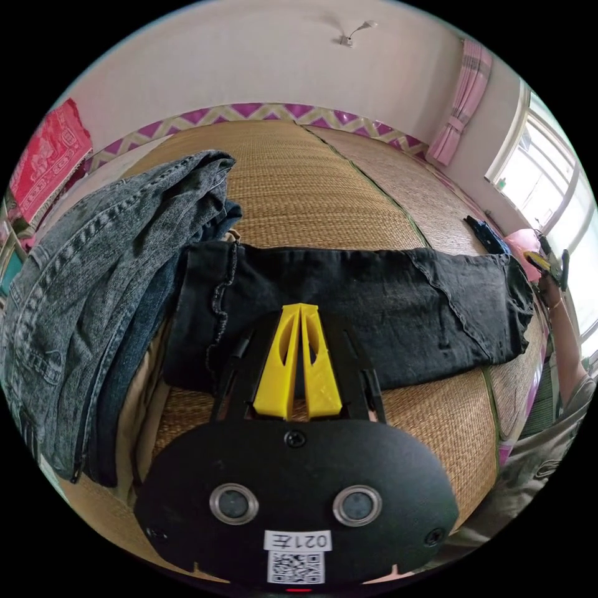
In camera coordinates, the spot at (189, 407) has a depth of 7.1 in.
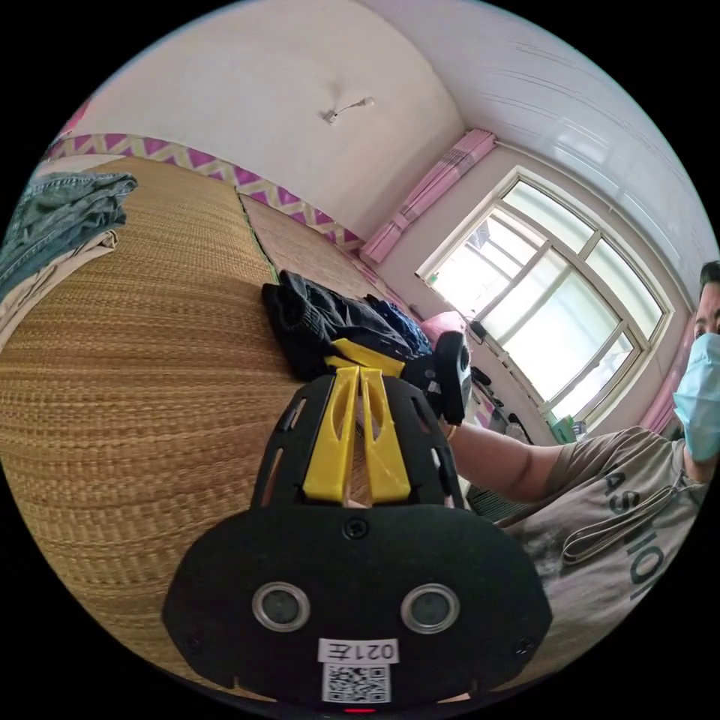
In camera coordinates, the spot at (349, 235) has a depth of 108.3 in.
